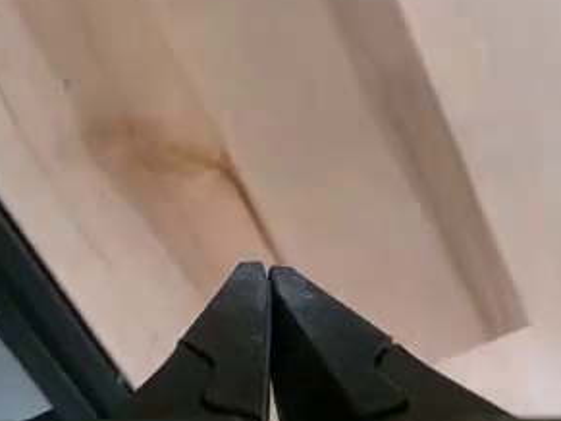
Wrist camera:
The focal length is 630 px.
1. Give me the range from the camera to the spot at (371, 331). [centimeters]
8.1 cm
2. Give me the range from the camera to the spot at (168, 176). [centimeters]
13.7 cm
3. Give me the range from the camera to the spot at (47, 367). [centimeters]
15.5 cm
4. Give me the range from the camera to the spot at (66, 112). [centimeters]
12.9 cm
